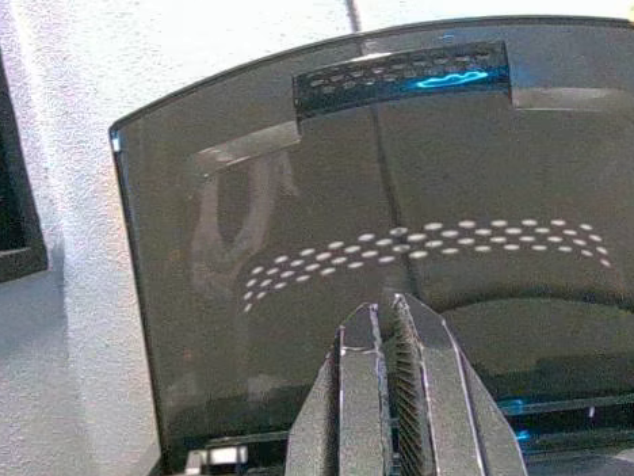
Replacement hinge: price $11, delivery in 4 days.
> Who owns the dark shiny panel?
Can't tell from the photo.
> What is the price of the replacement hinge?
$11
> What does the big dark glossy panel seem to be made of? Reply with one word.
Plastic
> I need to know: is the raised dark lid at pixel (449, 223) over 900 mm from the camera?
No.
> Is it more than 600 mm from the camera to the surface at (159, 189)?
No.
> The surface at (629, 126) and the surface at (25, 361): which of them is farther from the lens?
The surface at (25, 361).
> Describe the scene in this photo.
A large, dark, glossy panel with rows of pale oval spots across it fills most of the view, in front of a pale textured wall. The pointed jaws of a gripper reach up from the bottom, and there are some blue glints on the dark surfaces.
